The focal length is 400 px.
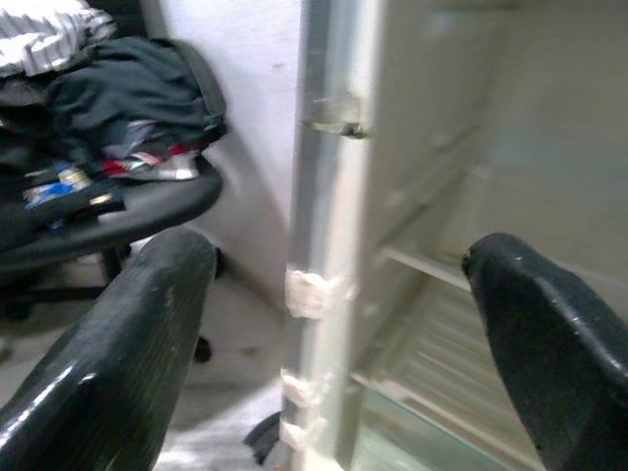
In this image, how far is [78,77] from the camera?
2.280 ft

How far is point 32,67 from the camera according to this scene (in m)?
0.673

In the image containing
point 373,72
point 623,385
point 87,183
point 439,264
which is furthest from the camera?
point 87,183

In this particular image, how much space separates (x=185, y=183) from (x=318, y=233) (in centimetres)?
56.4

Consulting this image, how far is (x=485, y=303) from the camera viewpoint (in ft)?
0.294

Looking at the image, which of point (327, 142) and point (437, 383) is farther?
point (437, 383)

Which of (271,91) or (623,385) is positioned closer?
(623,385)

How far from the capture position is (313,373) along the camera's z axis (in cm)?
34.6

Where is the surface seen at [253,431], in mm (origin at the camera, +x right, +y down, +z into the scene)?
(-127, 427, 834)

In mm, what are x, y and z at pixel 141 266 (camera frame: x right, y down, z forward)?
(-32, 7, 73)

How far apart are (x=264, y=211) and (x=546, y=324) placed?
94.0 centimetres

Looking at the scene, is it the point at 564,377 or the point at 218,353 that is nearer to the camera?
the point at 564,377

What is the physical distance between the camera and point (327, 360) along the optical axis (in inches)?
13.97

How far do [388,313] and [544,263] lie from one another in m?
0.399

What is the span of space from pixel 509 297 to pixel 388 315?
400 mm

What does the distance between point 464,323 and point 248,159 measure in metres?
0.647

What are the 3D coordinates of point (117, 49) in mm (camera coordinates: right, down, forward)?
(-383, -352, 767)

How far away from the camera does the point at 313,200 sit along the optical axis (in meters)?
0.250

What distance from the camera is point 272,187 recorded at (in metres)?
0.938

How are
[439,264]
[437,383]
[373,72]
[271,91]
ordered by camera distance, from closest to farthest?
1. [373,72]
2. [439,264]
3. [437,383]
4. [271,91]

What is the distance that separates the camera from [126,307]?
0.204 ft

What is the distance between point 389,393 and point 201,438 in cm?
58.0

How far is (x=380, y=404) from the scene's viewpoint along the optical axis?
43.7 centimetres
